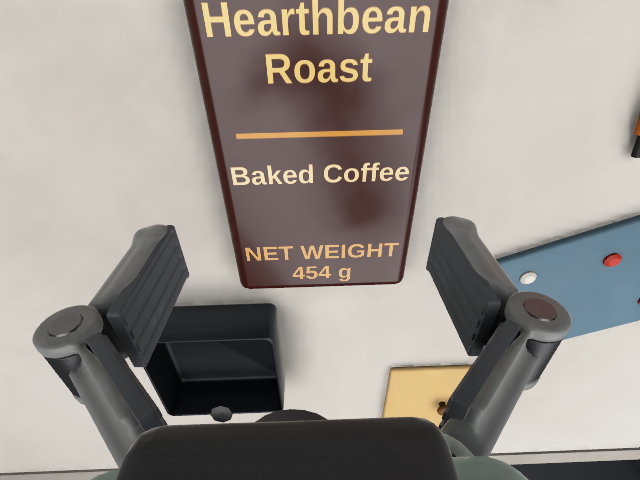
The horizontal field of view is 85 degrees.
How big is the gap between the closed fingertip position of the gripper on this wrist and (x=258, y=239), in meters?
0.171

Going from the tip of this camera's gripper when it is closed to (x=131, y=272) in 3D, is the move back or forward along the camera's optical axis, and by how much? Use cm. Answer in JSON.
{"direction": "back", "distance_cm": 3.1}

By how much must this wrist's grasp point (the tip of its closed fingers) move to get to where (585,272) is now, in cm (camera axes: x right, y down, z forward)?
(27.8, 3.1, 22.2)

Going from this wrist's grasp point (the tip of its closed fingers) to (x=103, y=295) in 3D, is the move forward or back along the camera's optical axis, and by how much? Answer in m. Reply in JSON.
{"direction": "back", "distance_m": 0.038}

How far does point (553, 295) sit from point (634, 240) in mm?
88

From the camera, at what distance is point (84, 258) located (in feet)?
1.120

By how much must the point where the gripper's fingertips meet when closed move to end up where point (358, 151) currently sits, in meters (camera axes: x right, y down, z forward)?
(0.033, -0.067, 0.120)

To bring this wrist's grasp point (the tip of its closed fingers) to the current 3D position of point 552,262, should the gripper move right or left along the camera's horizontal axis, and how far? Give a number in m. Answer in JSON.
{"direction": "right", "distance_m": 0.238}

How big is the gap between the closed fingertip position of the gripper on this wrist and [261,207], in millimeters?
154

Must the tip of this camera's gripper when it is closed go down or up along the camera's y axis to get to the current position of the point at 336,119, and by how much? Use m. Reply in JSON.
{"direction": "up", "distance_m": 0.086}

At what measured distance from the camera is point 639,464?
6.219 feet

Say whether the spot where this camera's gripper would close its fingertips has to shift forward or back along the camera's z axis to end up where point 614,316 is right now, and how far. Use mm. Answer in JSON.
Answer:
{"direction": "forward", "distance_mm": 264}

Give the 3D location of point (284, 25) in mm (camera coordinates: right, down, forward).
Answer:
(-21, -129, 209)

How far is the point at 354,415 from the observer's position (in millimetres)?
531

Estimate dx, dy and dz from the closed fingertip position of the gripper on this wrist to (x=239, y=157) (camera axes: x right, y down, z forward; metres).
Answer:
(-0.054, -0.063, 0.120)

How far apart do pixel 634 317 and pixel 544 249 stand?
175 mm

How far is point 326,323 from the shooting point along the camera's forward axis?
40.7 centimetres

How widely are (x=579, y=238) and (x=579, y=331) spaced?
0.485 feet

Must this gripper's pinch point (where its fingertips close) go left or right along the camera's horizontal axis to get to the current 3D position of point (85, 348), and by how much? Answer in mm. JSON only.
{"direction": "left", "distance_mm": 52}

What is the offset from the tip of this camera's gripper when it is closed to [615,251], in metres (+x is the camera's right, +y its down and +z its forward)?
(0.296, 0.009, 0.207)
